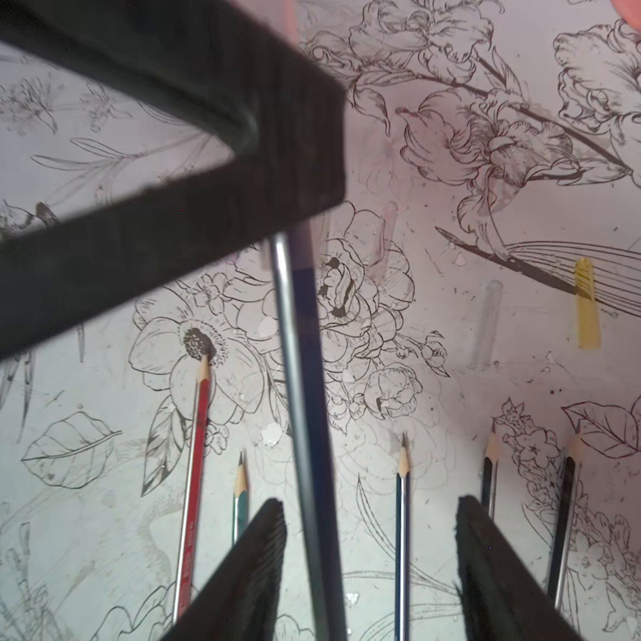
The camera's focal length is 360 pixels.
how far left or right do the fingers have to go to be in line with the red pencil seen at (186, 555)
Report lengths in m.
It's 0.098 m to the left.
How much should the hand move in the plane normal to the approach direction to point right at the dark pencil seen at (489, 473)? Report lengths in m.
Move the gripper 0.062 m to the right and 0.065 m down.
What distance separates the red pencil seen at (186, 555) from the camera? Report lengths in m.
0.193 m or so.
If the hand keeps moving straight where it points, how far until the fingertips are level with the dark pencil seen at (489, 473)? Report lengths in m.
Still 0.072 m.
